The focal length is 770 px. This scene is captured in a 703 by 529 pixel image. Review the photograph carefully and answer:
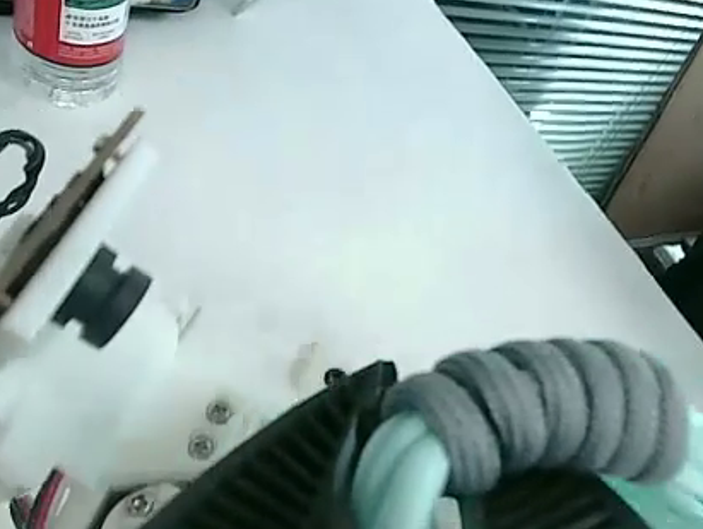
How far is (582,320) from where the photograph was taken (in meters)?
0.58

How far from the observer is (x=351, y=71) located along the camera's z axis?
684 mm

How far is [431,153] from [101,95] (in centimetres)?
26.2

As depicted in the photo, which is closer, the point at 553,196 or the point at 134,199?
the point at 134,199

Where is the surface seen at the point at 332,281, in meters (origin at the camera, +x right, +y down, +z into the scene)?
(-0.012, 0.011, 0.506)

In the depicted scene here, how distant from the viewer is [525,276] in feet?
1.93

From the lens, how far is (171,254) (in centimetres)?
46.8

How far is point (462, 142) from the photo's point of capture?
68.0cm

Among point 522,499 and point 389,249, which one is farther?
point 389,249

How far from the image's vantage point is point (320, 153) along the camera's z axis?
59.1 cm

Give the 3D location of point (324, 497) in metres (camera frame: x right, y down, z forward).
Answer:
(-0.003, 0.030, 0.099)

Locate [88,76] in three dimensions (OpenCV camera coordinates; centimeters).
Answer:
(-16.1, -11.6, 50.0)

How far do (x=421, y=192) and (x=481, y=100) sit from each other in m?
0.19

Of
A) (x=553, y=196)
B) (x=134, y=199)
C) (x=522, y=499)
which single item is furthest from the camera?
(x=553, y=196)

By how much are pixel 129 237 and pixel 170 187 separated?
52 millimetres

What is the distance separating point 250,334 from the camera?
17.83 inches

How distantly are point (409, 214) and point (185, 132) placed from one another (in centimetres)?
16.9

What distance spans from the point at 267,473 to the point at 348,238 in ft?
1.43

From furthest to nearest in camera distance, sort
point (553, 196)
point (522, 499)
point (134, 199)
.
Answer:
point (553, 196)
point (134, 199)
point (522, 499)

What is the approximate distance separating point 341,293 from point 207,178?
11.7 centimetres

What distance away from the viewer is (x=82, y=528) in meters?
0.34

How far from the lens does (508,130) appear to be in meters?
0.73

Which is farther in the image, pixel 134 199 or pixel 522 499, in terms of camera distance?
pixel 134 199
